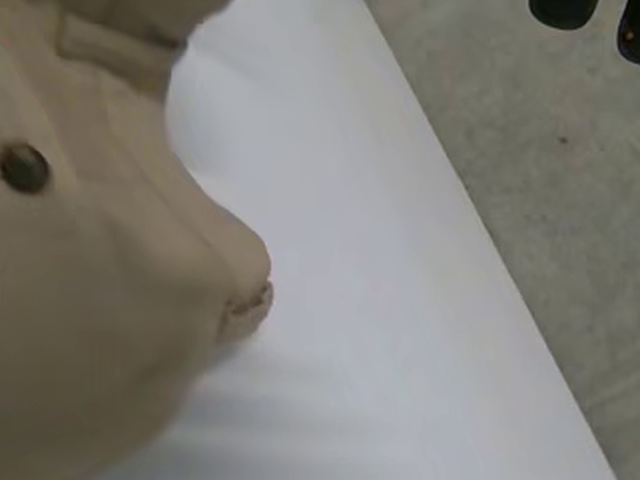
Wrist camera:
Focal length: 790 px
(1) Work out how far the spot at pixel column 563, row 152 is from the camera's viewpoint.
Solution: 69 cm from the camera.
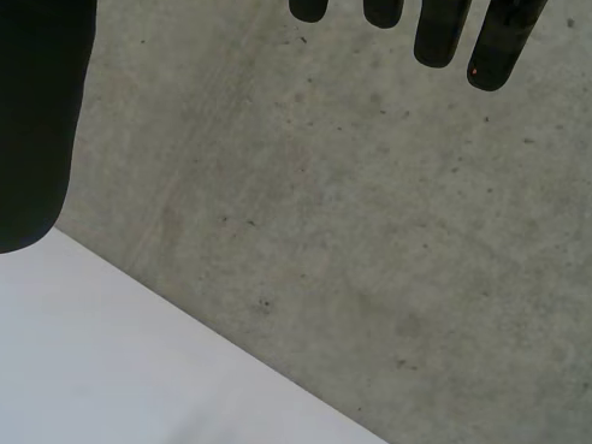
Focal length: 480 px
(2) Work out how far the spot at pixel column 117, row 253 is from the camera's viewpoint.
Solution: 72 cm from the camera.
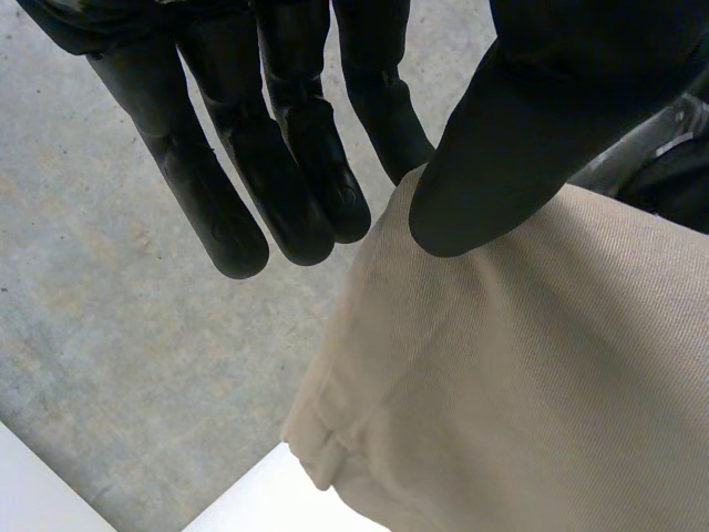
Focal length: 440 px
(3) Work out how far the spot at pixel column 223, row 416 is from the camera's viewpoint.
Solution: 73 cm from the camera.
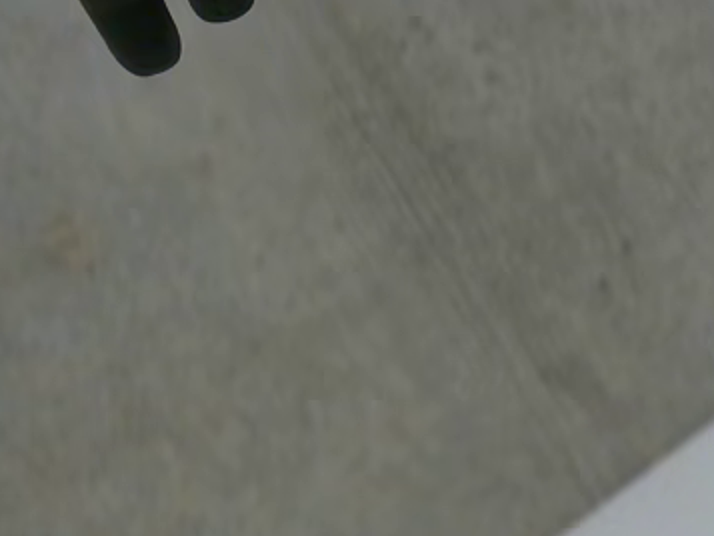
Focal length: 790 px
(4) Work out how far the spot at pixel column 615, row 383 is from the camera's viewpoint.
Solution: 65 cm from the camera.
